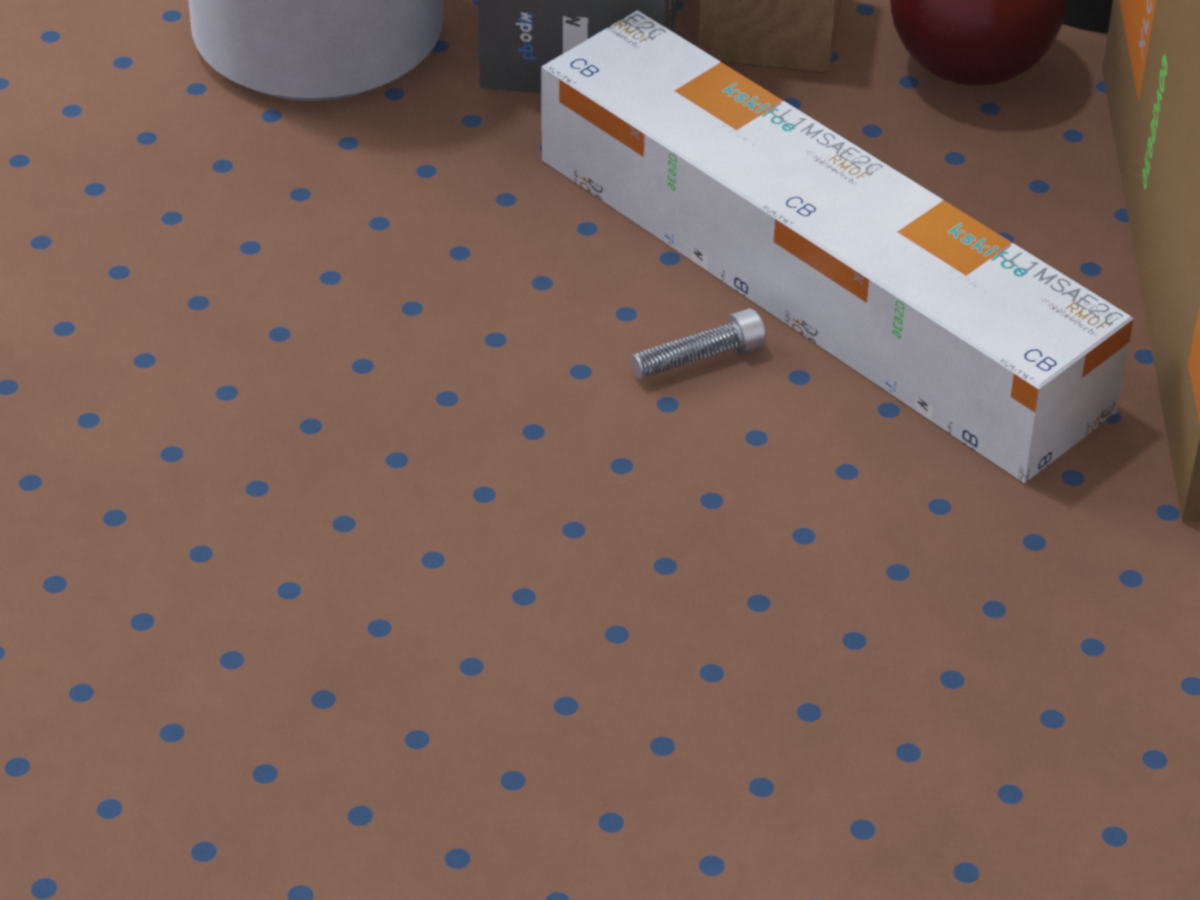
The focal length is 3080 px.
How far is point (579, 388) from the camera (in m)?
0.903
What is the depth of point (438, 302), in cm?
92.9
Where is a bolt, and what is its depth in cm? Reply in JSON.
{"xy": [703, 345], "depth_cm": 90.4}
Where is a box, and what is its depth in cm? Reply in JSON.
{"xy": [836, 244], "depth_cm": 89.1}
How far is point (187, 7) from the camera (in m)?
1.032
